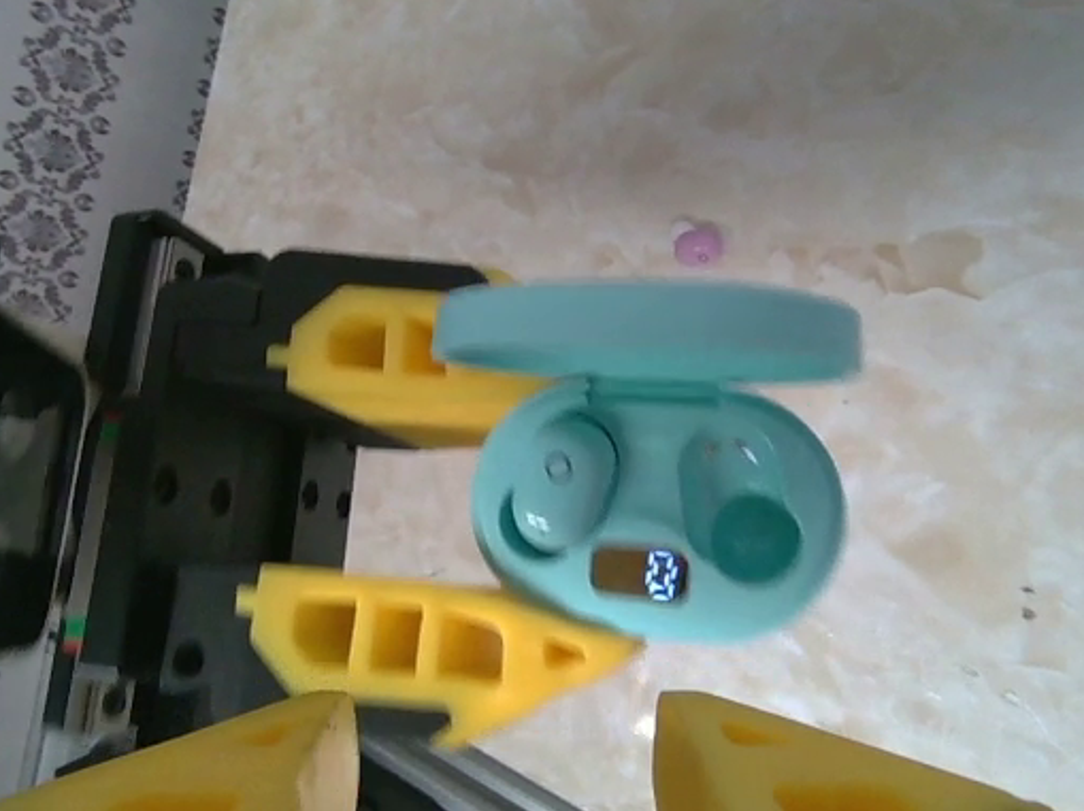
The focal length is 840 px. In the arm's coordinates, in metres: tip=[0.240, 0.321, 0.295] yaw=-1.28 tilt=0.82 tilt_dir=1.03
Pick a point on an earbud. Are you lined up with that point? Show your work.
Earbud: at (565, 486)
Spot straight below the gripper: (934, 579)
Gap right in the image ≈ -0.012 m
Gap up in the image ≈ 0.029 m
Image right, in the arm's axes = (cos(yaw), sin(yaw)) = (cos(-1.28), sin(-1.28)) = (0.287, -0.958)
Image up, in the arm's axes = (-sin(yaw), cos(yaw)) = (0.958, 0.287)
Move = gap right · image right + gap up · image up = -0.012 · (0.287, -0.958) + 0.029 · (0.958, 0.287) = (0.024, 0.020) m
Target = tip + move = (0.240, 0.321) + (0.024, 0.020) = (0.264, 0.341) m
Length of the move = √(0.024² + 0.020²) = 0.031 m
Lined up (within 0.02 m)? 0.031 ≥ 0.02, so no
